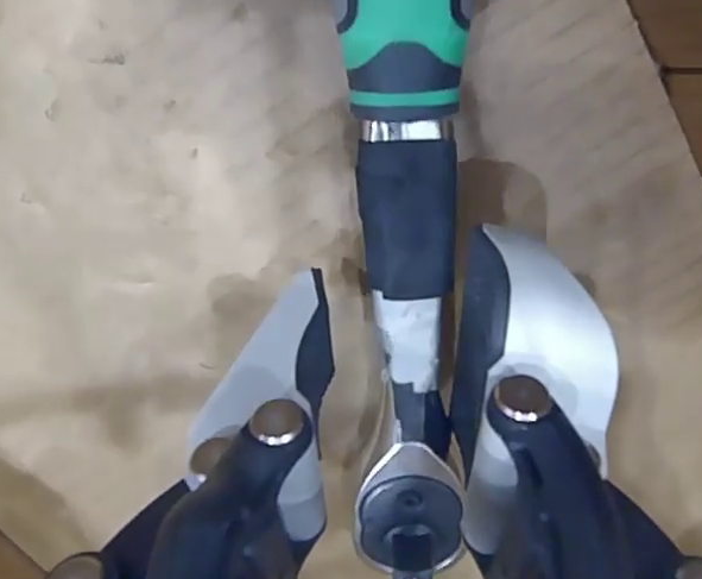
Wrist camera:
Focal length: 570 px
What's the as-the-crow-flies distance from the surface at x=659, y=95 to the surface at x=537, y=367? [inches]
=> Roughly 3.2 inches.
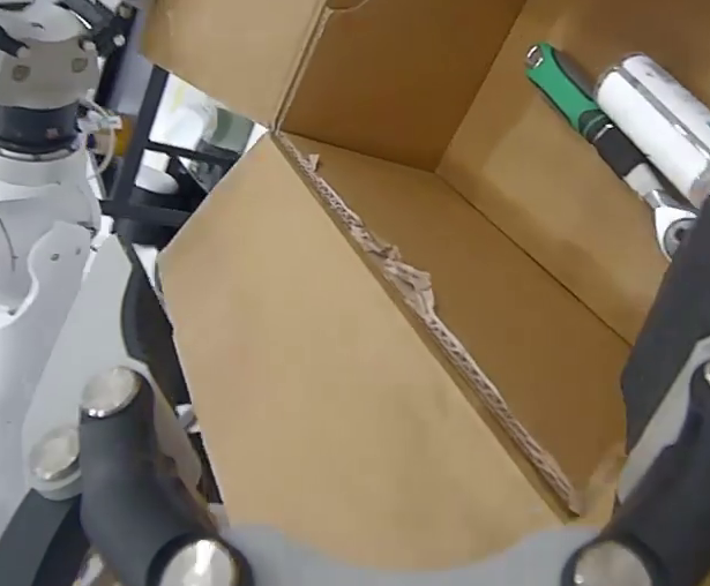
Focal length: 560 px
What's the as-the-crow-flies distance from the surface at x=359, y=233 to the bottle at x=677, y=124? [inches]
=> Roughly 7.1 inches.
